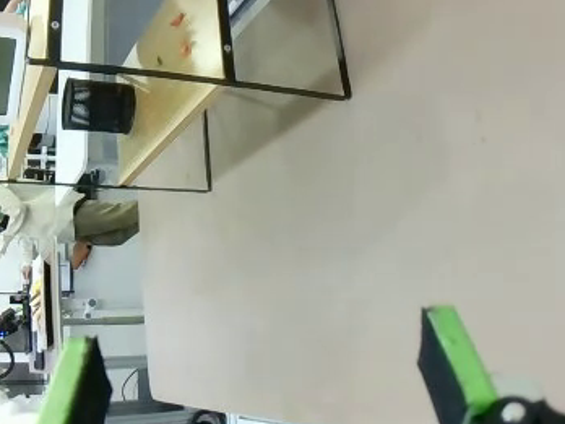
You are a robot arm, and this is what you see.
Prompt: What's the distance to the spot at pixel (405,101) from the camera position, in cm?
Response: The depth is 58.0 cm.

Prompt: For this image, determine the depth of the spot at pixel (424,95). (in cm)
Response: It's about 55.4 cm away.

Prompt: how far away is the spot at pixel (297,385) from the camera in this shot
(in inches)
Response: I'd say 29.1 in.

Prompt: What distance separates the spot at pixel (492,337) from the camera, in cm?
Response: Around 47.7 cm.

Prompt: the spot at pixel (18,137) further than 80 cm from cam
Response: Nope

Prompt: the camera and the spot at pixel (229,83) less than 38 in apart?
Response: Yep

